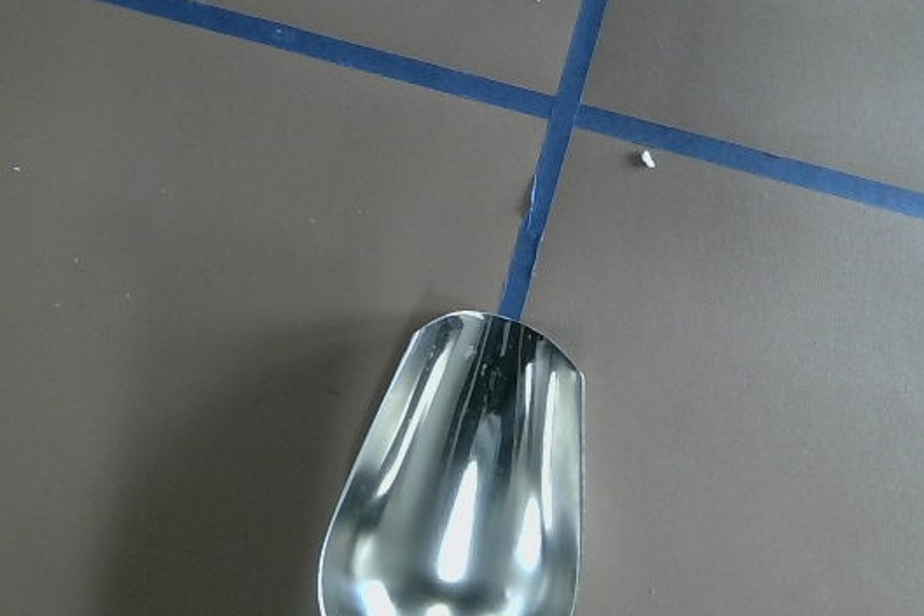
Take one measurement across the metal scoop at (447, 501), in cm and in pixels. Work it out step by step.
True span ~ 9.7 cm
Edge pixels: (339, 500), (580, 504)
Span in the image = sqrt((580 - 339)**2 + (504 - 500)**2) = 241 px
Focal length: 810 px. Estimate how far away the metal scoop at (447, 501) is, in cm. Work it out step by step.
Distance from the camera = focal length * true span / span in the image = 810 * 9.7 / 241 = 32.6 cm
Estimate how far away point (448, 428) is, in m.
0.32
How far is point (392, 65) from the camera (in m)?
0.34
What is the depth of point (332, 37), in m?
0.34
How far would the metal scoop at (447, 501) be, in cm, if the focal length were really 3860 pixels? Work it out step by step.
Distance from the camera = focal length * true span / span in the image = 3860 * 9.7 / 241 = 155.4 cm
